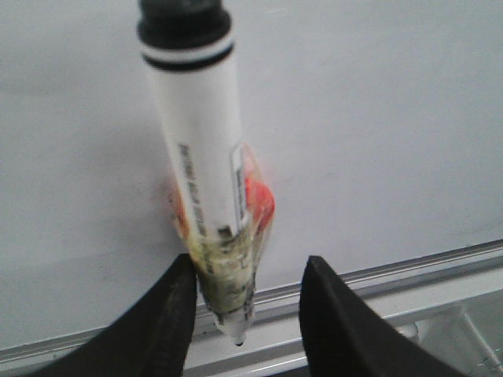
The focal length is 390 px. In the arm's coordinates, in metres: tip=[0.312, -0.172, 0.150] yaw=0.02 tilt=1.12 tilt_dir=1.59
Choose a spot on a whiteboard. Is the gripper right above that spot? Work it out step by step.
Whiteboard: pixel (372, 98)
Where the gripper would land: (250, 282)
Gap right in the picture ≈ 0.033 m
Gap up in the picture ≈ 0.036 m
Picture right, in the arm's axes = (cos(yaw), sin(yaw)) = (cos(0.02), sin(0.02)) = (1.000, 0.020)
Picture up, in the arm's axes = (-sin(yaw), cos(yaw)) = (-0.020, 1.000)
Move = gap right * picture right + gap up * picture up = 0.033 * (1.000, 0.020) + 0.036 * (-0.020, 1.000) = (0.032, 0.037) m
Target = tip + move = (0.312, -0.172) + (0.032, 0.037) = (0.344, -0.135) m
Length of the move = sqrt(0.032^2 + 0.037^2) = 0.049 m
Lined up (within 0.02 m)? 0.049 >= 0.02, so no
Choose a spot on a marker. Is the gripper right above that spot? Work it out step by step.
Marker: pixel (185, 35)
Where the gripper would land: (250, 282)
Gap right in the picture ≈ -0.014 m
Gap up in the picture ≈ 0.000 m
Picture right, in the arm's axes = (cos(yaw), sin(yaw)) = (cos(0.02), sin(0.02)) = (1.000, 0.020)
Picture up, in the arm's axes = (-sin(yaw), cos(yaw)) = (-0.020, 1.000)
Move = gap right * picture right + gap up * picture up = -0.014 * (1.000, 0.020) + 0.000 * (-0.020, 1.000) = (-0.014, 0.000) m
Target = tip + move = (0.312, -0.172) + (-0.014, 0.000) = (0.298, -0.172) m
Length of the move = sqrt((-0.014)^2 + 0.000^2) = 0.014 m
Lined up (within 0.02 m)? 0.014 < 0.02, so yes
